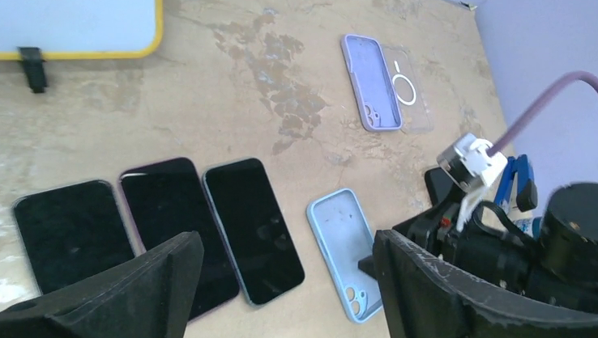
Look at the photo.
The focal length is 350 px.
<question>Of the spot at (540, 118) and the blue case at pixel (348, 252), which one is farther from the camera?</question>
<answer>the spot at (540, 118)</answer>
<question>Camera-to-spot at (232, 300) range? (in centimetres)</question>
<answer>about 33.3 cm</answer>
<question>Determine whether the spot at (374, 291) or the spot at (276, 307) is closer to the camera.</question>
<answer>the spot at (276, 307)</answer>
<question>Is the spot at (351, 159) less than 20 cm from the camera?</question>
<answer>no</answer>
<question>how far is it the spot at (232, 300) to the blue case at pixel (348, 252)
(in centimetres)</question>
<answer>about 15.3 cm</answer>
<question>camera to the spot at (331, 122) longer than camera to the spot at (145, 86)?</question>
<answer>yes</answer>
